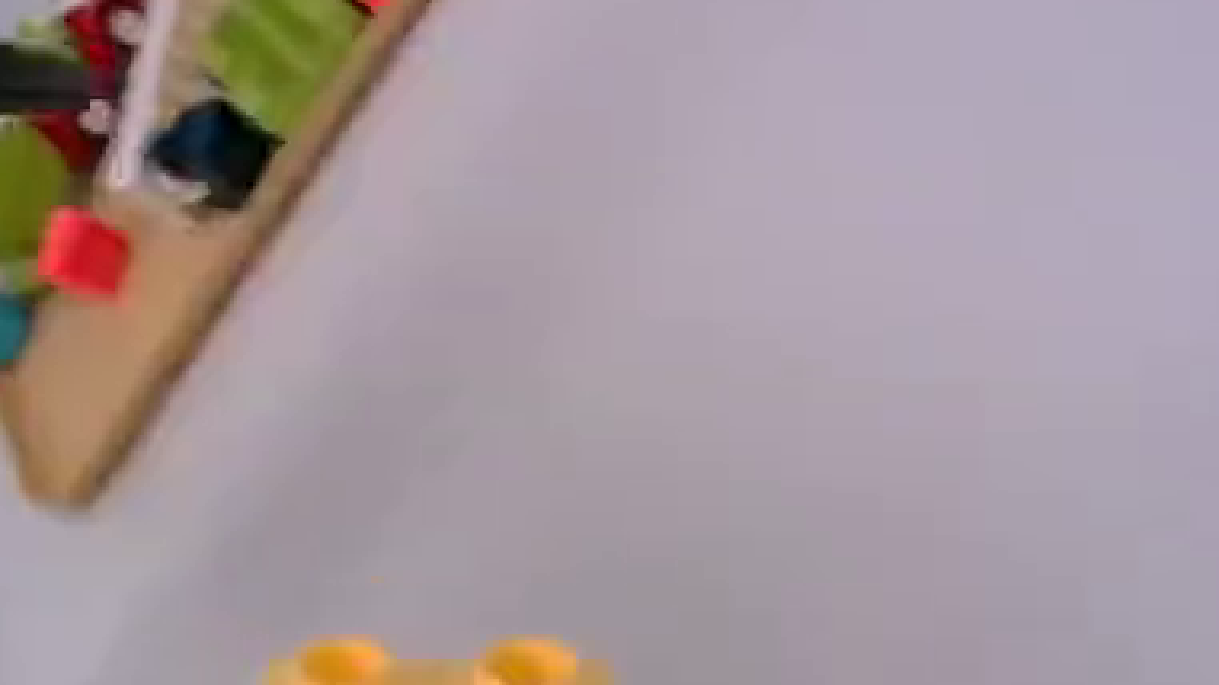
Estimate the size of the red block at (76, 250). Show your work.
Actual size ≈ 3.7 cm
Edges: (45, 240), (127, 268)
Size in the image = sqrt((127 - 45)^2 + (268 - 240)^2) = 87 px
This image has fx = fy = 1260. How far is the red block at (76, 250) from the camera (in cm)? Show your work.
Distance from the camera = focal length * actual size / size in the image = 1260 * 3.7 / 87 = 53.6 cm
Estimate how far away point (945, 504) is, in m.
0.266
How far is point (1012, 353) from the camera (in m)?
0.266
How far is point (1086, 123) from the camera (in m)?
0.269
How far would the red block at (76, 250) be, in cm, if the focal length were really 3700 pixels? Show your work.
Distance from the camera = focal length * actual size / size in the image = 3700 * 3.7 / 87 = 157.4 cm
